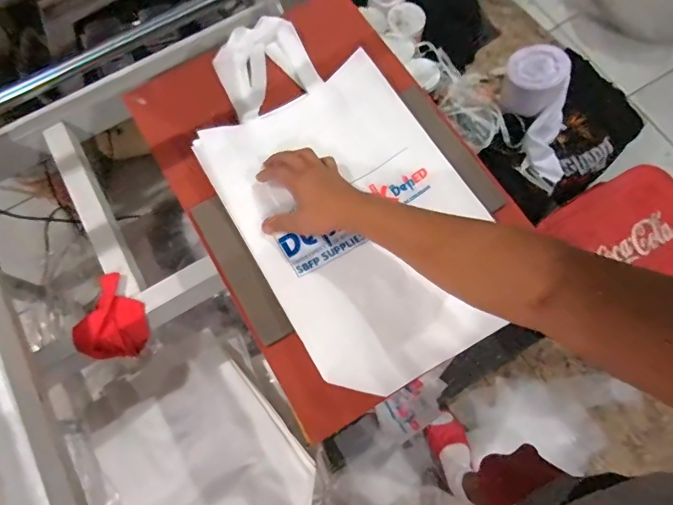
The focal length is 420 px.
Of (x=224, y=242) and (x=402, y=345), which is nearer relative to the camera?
(x=402, y=345)

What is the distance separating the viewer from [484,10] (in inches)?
50.07

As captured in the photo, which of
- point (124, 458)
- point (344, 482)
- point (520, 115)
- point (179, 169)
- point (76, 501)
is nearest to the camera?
point (76, 501)

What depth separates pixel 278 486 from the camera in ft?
2.504

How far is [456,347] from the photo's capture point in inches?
20.49

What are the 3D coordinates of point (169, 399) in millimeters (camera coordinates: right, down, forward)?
(-329, 291, 809)

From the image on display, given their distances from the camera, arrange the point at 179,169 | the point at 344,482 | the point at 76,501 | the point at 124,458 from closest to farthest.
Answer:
the point at 76,501 → the point at 179,169 → the point at 124,458 → the point at 344,482

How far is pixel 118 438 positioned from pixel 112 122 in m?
0.621

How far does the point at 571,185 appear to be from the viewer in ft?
3.658

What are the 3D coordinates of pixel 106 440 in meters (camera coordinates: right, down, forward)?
(-0.421, 0.344, 0.749)

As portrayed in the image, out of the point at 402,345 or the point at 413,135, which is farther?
the point at 413,135

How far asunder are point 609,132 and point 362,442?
3.789 ft

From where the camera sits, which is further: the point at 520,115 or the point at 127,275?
the point at 520,115

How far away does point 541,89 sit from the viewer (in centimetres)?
104.8

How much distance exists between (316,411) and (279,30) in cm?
58.8

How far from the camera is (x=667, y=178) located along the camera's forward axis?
1.148 metres

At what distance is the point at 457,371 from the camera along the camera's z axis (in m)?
1.386

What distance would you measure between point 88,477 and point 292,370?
26.36 inches

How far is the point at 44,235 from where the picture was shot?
1.213m

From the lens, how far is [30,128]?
31.54 inches

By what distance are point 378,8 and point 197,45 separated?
489 millimetres

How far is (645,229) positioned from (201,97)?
45.28 inches

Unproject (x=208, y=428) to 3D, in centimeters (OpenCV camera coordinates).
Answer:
(-24.8, 34.2, 79.4)
